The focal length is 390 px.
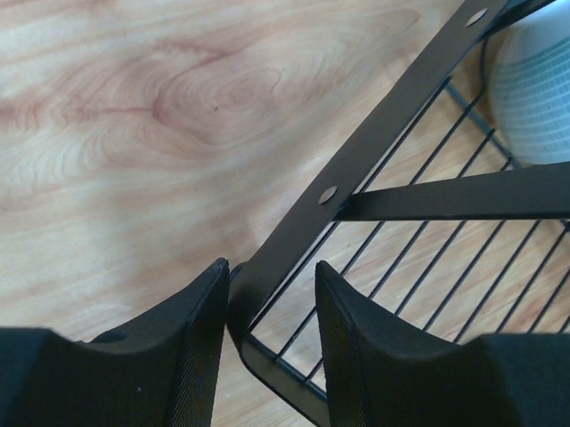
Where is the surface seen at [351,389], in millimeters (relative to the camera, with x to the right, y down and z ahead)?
(13, 35, 76)

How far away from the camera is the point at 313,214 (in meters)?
0.146

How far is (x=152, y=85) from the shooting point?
168mm

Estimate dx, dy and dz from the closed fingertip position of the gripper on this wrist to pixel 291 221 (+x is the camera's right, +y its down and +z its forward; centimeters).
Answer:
(0.8, -1.7, 0.6)

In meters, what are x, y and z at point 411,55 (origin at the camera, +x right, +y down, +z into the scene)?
(0.068, -0.085, 0.208)

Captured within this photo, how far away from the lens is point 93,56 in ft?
0.526

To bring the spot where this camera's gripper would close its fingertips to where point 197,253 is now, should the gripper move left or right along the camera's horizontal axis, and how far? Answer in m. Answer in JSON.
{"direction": "left", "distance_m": 0.035}

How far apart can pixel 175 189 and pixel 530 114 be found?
161 mm

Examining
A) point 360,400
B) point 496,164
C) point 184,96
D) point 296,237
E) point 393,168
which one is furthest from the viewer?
point 496,164

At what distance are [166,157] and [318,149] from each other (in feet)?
0.240

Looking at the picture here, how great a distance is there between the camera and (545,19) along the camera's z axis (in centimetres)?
16.1

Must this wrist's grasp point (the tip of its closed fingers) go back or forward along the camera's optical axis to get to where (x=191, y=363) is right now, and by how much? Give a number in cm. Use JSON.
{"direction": "back", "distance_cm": 7.3}

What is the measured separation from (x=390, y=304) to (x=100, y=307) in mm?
143

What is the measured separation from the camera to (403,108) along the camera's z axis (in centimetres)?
15.0

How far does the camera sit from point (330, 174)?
157 mm

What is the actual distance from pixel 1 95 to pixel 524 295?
28.8cm

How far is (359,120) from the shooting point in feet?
0.654

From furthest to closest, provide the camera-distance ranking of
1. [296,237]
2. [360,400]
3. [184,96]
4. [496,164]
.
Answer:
[496,164] > [184,96] > [296,237] > [360,400]

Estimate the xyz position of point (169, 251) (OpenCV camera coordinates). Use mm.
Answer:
(-52, 17, 172)

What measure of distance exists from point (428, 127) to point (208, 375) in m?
0.175

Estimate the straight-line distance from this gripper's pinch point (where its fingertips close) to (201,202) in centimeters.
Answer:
4.9

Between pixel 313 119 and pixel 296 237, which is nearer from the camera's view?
pixel 296 237

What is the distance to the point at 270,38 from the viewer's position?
18.4 centimetres

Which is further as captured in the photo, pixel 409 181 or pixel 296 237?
pixel 409 181

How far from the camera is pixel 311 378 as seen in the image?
0.627 feet

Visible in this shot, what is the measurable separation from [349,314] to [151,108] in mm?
129

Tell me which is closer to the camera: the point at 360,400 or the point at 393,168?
the point at 360,400
